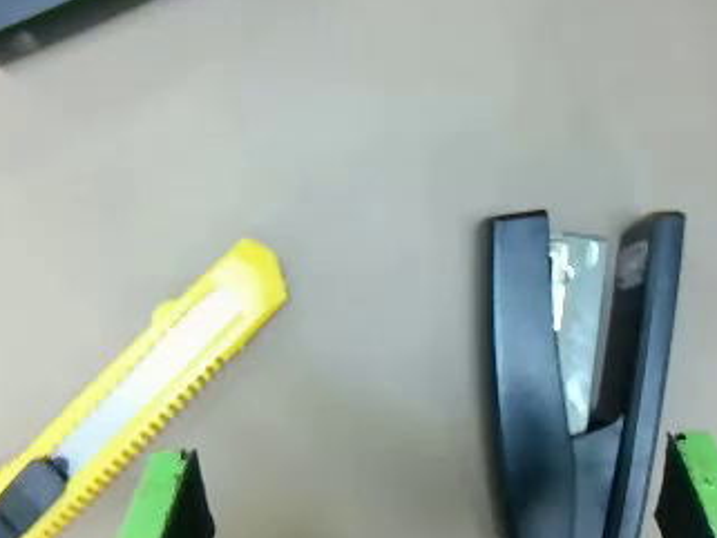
From where the picture was taken, the point at (68, 530) is about 0.237 m away.
Along the camera's viewing axis, the point at (213, 83) is 0.252 m out.
The range from the camera to the point at (463, 485) is 0.248 m.
The camera is separated from the point at (65, 5) by 0.227 m.
From where the picture was taken, the point at (79, 14) is about 0.236 m away.
Relative to the camera, the point at (563, 351) sits at a depth of 0.249 m.
